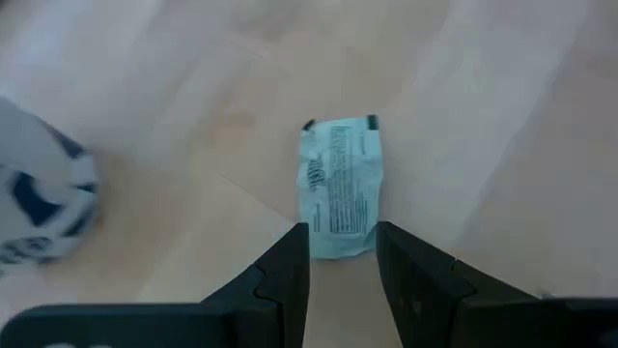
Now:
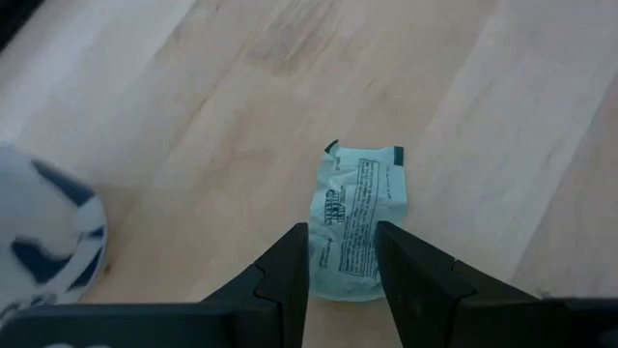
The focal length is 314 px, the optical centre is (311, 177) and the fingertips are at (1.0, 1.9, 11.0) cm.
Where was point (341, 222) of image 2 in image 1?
[324, 186]
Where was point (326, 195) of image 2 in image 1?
[308, 166]
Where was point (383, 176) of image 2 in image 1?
[354, 138]
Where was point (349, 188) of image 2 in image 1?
[325, 152]
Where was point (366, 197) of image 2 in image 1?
[341, 157]
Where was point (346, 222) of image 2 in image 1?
[328, 185]
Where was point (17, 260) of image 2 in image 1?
[15, 199]
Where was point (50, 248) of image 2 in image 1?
[47, 193]
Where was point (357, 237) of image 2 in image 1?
[341, 197]
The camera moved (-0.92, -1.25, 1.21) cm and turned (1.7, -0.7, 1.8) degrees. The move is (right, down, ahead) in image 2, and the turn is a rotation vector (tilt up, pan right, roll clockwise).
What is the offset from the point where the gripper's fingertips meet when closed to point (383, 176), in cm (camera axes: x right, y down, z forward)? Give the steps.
In image 1: (354, 138)
Lens distortion: small
With the camera's turn undone = (354, 138) rotated by (-1.7, 0.7, -1.8) degrees = (357, 146)
Disparity in y = 146 - 176 = -30 px
Pixels from centre = 146 - 177 = -31 px
Depth = (focal length × move down - pixels from centre × move ahead) / disparity = (314 × (-1.25) - (-31) × 1.21) / (-30) = (-392.5 - (-37.51)) / (-30) = -354.99 / (-30) = 11.8 cm
Right of the camera = (x - centre x) × depth / focal length = (383 - 311) × 11.8 / 314 = 2.7 cm
Down from the camera = (y - centre y) × depth / focal length = (176 - 177) × 11.8 / 314 = 0.0 cm
From the fingertips = (right, down, depth) - fingertips = (2.7, 0.0, 11.8) - (1.0, 1.9, 11.0) = (1.7, -1.9, 0.8) cm
Between the fingers? maybe
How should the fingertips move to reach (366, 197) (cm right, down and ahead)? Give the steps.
In image 1: (341, 157)
Lens distortion: small
With the camera's turn undone = (341, 157) rotated by (-1.7, 0.7, -1.8) degrees = (344, 165)
Disparity in y = 165 - 197 = -32 px
Pixels from centre = 165 - 177 = -12 px
Depth = (focal length × move down - pixels from centre × move ahead) / disparity = (314 × (-1.25) - (-12) × 1.21) / (-32) = (-392.5 - (-14.52)) / (-32) = -377.98 / (-32) = 11.8 cm
Right of the camera = (x - centre x) × depth / focal length = (366 - 311) × 11.8 / 314 = 2.1 cm
Down from the camera = (y - centre y) × depth / focal length = (197 - 177) × 11.8 / 314 = 0.8 cm
From the fingertips = (right, down, depth) - fingertips = (2.1, 0.8, 11.8) - (1.0, 1.9, 11.0) = (1.1, -1.1, 0.8) cm
Between the fingers? maybe
